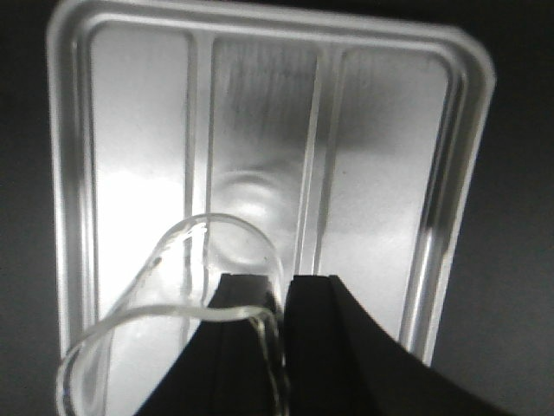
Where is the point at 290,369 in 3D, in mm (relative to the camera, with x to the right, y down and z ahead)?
(3, 32, 79)

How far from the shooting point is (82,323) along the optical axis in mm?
184

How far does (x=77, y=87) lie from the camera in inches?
6.29

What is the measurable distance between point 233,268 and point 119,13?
0.337ft

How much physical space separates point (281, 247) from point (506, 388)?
11.1 cm

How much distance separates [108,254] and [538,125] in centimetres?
16.9

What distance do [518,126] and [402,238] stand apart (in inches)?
2.24

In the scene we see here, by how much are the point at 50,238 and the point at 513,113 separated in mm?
185

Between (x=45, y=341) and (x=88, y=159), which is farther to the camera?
(x=45, y=341)

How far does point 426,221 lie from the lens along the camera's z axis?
0.540 feet

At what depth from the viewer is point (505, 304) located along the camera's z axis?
17.0cm

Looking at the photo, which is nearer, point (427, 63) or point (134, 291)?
point (427, 63)

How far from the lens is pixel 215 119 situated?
0.524 feet

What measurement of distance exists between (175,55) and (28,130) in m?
0.065

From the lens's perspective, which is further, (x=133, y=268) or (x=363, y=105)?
(x=133, y=268)

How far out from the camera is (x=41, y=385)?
197mm

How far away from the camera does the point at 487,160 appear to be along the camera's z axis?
15.7cm

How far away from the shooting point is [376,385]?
0.221ft

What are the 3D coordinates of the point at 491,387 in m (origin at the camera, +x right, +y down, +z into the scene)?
(0.089, 0.081, 0.180)

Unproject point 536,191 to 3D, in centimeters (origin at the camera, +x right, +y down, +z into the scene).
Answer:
(9.6, -0.1, 15.9)

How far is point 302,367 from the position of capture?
3.17 inches
